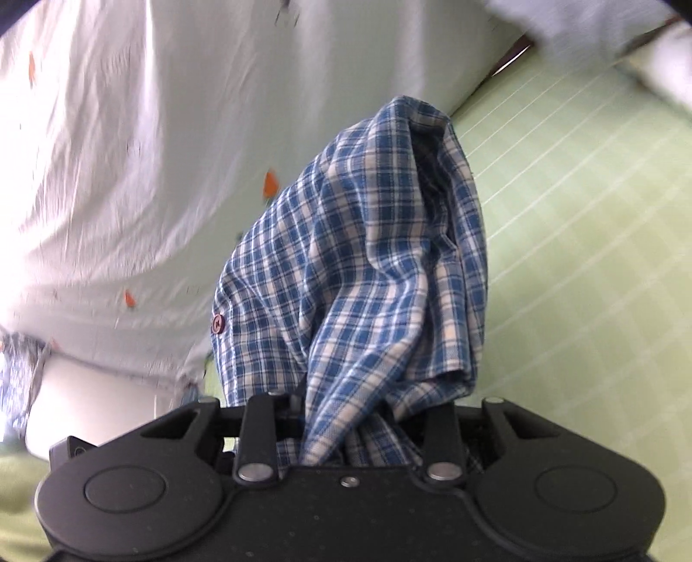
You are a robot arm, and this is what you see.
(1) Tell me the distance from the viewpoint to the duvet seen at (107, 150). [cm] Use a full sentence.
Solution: The duvet seen at (107, 150) is at a depth of 32.9 centimeters.
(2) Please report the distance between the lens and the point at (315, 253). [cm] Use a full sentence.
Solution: Measured from the camera, the point at (315, 253) is 9.9 centimeters away.
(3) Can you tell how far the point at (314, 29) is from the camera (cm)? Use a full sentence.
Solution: The depth of the point at (314, 29) is 26.8 centimeters.
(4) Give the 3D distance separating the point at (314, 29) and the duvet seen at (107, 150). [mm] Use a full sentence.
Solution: Measured point to point, the point at (314, 29) and the duvet seen at (107, 150) are 331 millimeters apart.
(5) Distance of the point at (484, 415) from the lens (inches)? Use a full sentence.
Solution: In this image, the depth of the point at (484, 415) is roughly 3.3 inches.
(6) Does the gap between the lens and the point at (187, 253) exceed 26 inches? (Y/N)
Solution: N.
